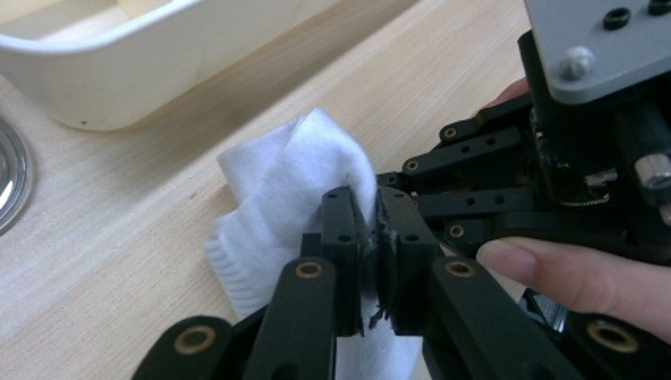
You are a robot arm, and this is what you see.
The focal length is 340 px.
**Question:** How far into the scene is the surface at (545, 285), counting from the camera?
a: 3.2 cm b: 1.7 cm c: 11.0 cm d: 5.9 cm
**Answer:** c

**Question:** Which sits in front relative to the camera, the surface at (640, 163) or the surface at (76, 116)?
a: the surface at (76, 116) b: the surface at (640, 163)
**Answer:** b

**Question:** What is the depth value of the surface at (439, 84)?
a: 24.2 cm b: 11.8 cm
**Answer:** a

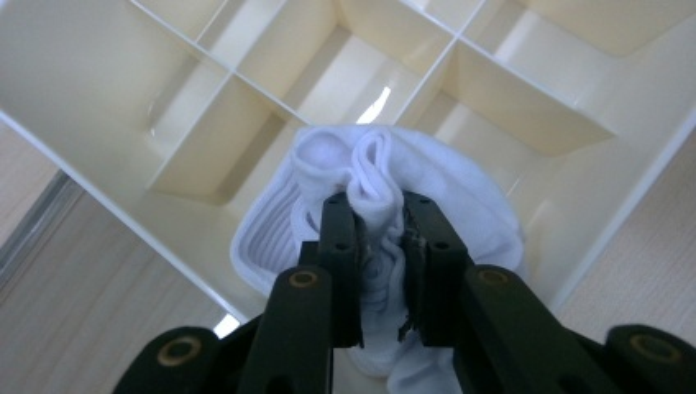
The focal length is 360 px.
**Question:** How far into the scene is the bunched white sock seen at (460, 206), counting from the camera?
a: 5.6 cm b: 9.8 cm
**Answer:** b

**Question:** Which sits in front relative to the camera, the surface at (260, 120) or the surface at (235, 373)?
a: the surface at (260, 120) b: the surface at (235, 373)
**Answer:** b

**Question:** What is the depth value of the surface at (581, 125)?
a: 8.2 cm b: 12.6 cm c: 19.4 cm d: 29.7 cm
**Answer:** b

